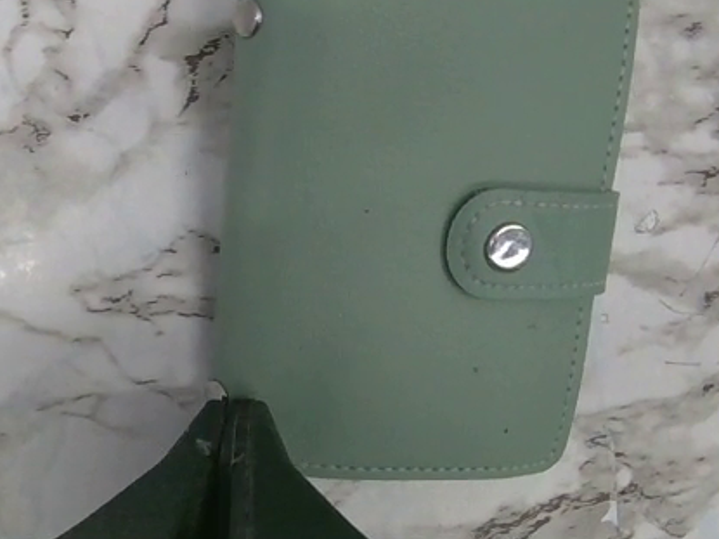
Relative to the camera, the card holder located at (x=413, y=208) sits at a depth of 15.0 centimeters.
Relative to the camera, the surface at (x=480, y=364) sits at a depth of 15.9 centimeters.
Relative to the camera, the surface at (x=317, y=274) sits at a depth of 14.6 centimeters.
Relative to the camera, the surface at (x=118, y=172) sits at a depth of 14.5 centimeters.
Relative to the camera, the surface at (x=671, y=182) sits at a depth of 18.5 centimeters.
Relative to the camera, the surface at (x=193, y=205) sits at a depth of 15.0 centimeters.
